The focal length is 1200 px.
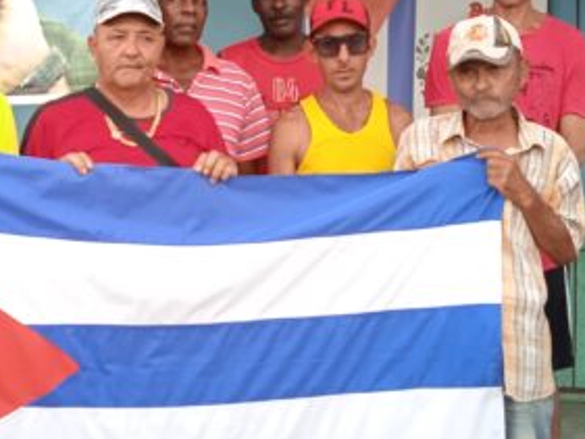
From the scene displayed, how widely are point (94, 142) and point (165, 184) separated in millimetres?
255

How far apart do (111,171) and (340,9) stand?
86 cm

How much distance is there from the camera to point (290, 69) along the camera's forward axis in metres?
4.43

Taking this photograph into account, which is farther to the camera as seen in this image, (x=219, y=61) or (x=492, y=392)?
(x=219, y=61)

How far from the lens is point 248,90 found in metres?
3.98

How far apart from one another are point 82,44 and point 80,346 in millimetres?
1269

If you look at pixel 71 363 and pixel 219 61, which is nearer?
pixel 71 363

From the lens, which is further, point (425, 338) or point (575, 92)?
point (575, 92)

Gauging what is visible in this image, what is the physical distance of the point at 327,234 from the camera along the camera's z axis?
3.43 metres

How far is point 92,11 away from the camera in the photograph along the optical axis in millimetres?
4089

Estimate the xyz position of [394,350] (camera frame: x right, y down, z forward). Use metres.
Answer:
(0.28, 0.36, 3.44)

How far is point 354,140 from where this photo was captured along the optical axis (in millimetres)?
3688

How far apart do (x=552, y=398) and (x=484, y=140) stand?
783 mm

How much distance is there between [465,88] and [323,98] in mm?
567

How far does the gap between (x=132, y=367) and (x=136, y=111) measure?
74cm

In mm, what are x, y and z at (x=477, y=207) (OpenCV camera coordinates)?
(512, -38, 3445)

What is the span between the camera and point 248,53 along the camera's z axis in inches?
178

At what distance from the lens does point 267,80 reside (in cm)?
442

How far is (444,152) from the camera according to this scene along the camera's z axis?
3.47m

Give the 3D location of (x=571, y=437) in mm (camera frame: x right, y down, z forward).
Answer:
(1355, 1065, 6191)

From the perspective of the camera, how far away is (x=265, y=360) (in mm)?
3399
